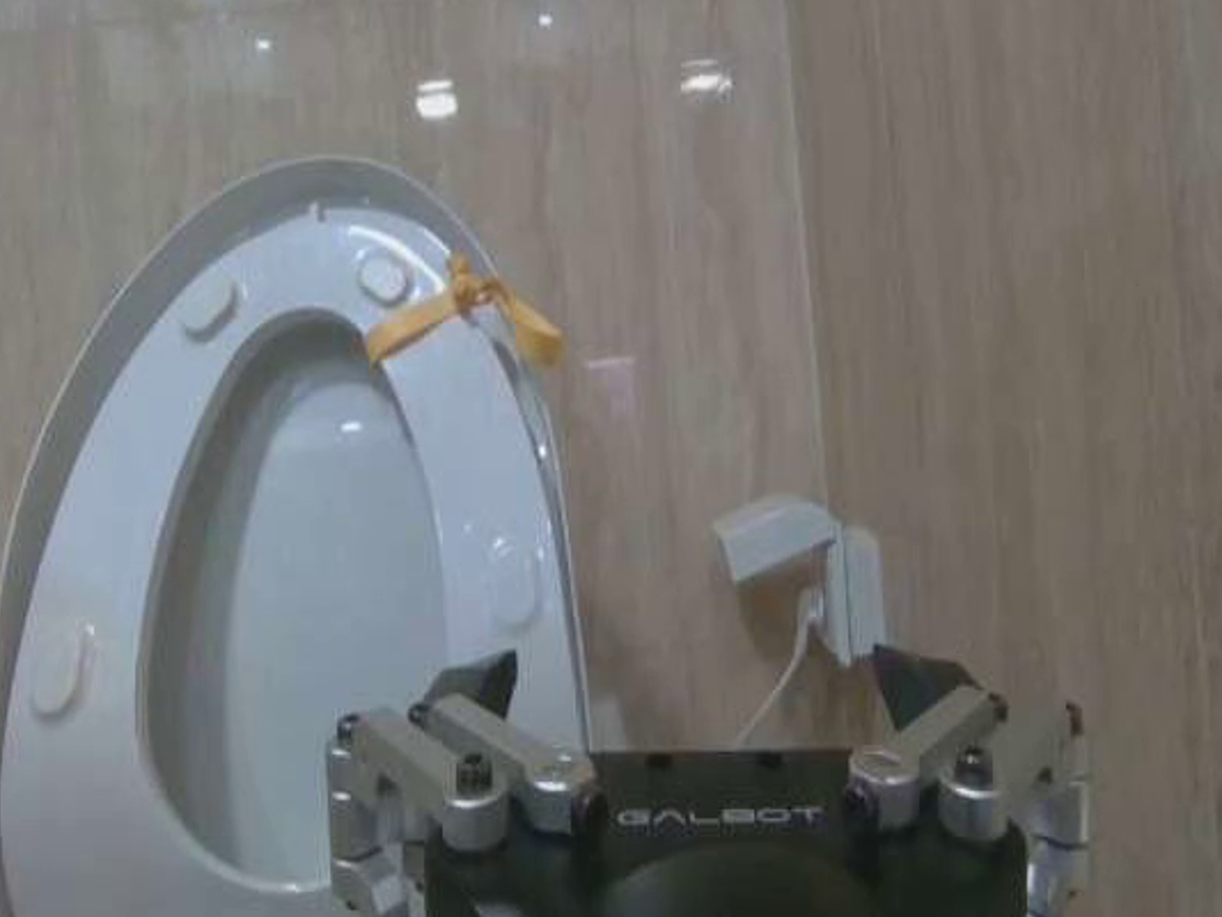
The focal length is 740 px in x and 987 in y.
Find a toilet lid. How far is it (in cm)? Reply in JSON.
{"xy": [267, 530], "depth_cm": 55.6}
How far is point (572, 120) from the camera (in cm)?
86.7
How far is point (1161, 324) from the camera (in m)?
0.40
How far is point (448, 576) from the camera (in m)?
0.50
